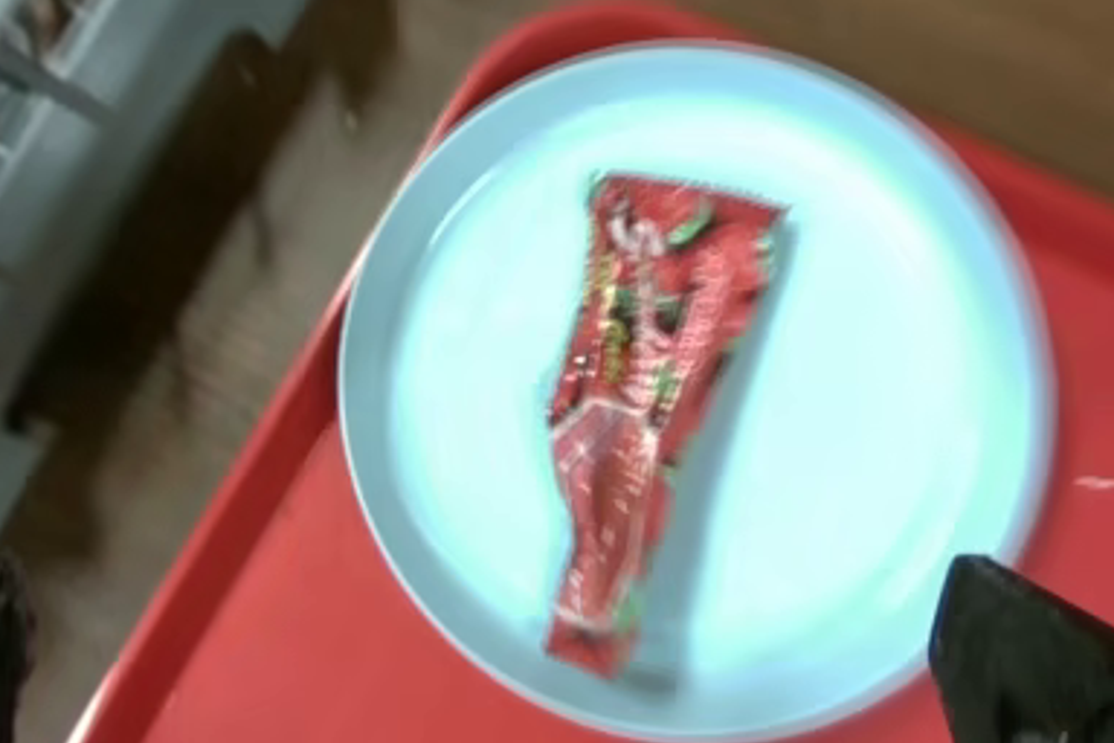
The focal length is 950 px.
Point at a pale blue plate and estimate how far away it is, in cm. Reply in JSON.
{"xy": [874, 445], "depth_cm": 25.2}
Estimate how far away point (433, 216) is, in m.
0.286
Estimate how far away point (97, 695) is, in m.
0.276
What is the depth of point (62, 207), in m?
0.272
